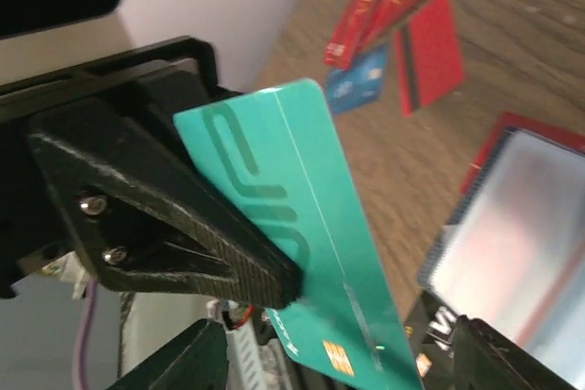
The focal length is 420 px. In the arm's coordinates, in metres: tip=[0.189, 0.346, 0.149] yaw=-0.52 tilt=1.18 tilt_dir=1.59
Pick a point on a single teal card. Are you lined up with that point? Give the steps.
Single teal card: at (287, 225)
Spot straight below the gripper: (369, 346)
Error right in the picture ~ 0.001 m
Error up in the picture ~ 0.025 m
Picture right, in the arm's axes = (cos(yaw), sin(yaw)) = (cos(-0.52), sin(-0.52)) = (0.868, -0.497)
Picture up, in the arm's axes = (-sin(yaw), cos(yaw)) = (0.497, 0.868)
Move = error right * picture right + error up * picture up = 0.001 * (0.868, -0.497) + 0.025 * (0.497, 0.868) = (0.013, 0.021) m
Target = tip + move = (0.189, 0.346) + (0.013, 0.021) = (0.202, 0.367) m
Length of the move = sqrt(0.013**2 + 0.021**2) = 0.025 m
Lined up (within 0.02 m)? 0.025 >= 0.02, so no
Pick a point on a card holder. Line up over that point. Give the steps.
Card holder: at (560, 236)
Spot straight below the gripper: (369, 346)
Error right in the picture ~ 0.006 m
Error up in the picture ~ 0.053 m
Picture right, in the arm's axes = (cos(yaw), sin(yaw)) = (cos(-0.52), sin(-0.52)) = (0.868, -0.497)
Picture up, in the arm's axes = (-sin(yaw), cos(yaw)) = (0.497, 0.868)
Move = error right * picture right + error up * picture up = 0.006 * (0.868, -0.497) + 0.053 * (0.497, 0.868) = (0.032, 0.043) m
Target = tip + move = (0.189, 0.346) + (0.032, 0.043) = (0.221, 0.389) m
Length of the move = sqrt(0.032**2 + 0.043**2) = 0.054 m
Lined up already (within 0.02 m)? 0.054 >= 0.02, so no
